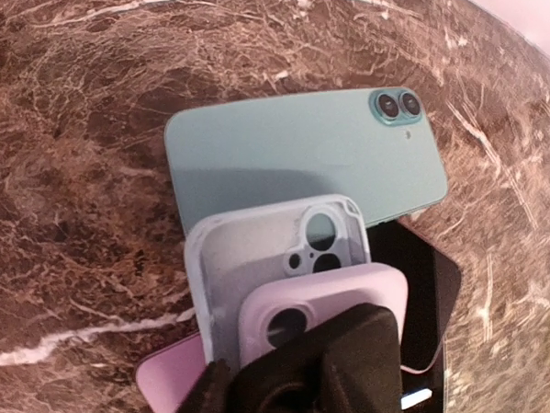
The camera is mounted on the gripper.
From where the picture was taken, pixel (x=267, y=53) is about one hundred sixty-seven millimetres away.
Pixel (x=489, y=351) appears at a camera distance of one hundred ninety-seven millimetres.
Of pixel (x=27, y=351) and pixel (x=514, y=392), the more remote from the camera is pixel (x=514, y=392).
The vector from pixel (x=463, y=152) to pixel (x=267, y=53) has a length of one hundred sixty-three millimetres.
